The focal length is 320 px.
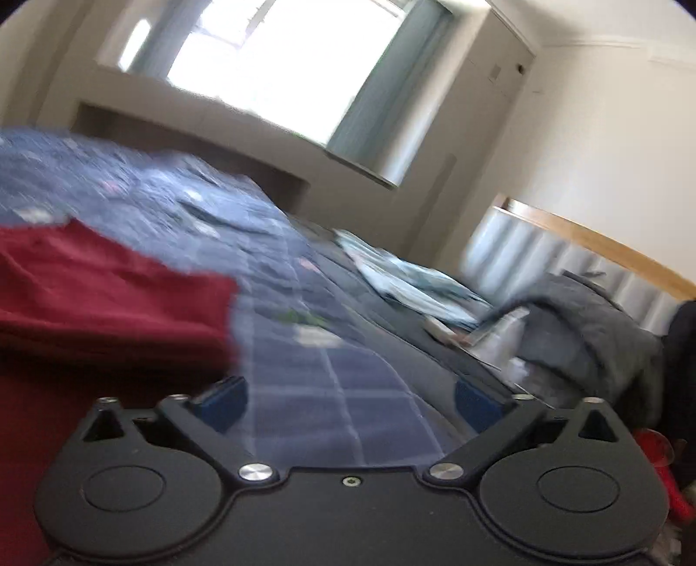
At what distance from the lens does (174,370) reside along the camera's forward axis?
16.5cm

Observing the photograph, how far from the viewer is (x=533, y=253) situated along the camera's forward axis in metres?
1.297

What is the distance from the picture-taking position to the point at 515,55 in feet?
5.501

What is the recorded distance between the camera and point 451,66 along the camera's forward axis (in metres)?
1.676

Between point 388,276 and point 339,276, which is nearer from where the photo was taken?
point 339,276

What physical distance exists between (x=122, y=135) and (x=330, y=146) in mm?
1333

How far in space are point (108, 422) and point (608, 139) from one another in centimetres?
208.7

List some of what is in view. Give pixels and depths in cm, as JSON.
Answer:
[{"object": "padded headboard", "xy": [565, 257], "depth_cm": 116.1}]

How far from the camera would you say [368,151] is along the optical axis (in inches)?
83.72

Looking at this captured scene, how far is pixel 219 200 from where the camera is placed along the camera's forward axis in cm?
67.9

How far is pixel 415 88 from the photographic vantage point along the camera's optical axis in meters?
1.983

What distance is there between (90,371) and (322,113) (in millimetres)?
2277

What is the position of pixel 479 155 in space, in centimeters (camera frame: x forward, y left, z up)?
(194.9, -86.2, 98.2)

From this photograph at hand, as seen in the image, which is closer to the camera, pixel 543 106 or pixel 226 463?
pixel 226 463

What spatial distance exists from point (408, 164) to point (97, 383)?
1.943m

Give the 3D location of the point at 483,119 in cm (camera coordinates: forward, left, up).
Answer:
(183.8, -88.4, 121.8)

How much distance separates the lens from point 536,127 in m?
1.677

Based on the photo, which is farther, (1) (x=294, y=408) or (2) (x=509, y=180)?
(2) (x=509, y=180)
